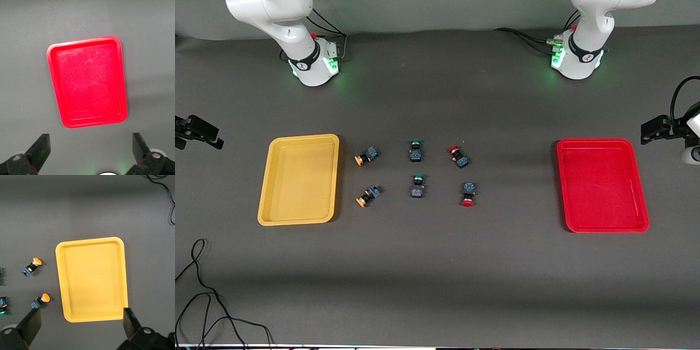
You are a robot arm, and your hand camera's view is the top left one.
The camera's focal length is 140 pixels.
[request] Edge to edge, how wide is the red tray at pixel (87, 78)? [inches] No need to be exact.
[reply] Around 11 inches
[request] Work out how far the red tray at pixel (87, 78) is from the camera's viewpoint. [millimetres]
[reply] Around 548 millimetres
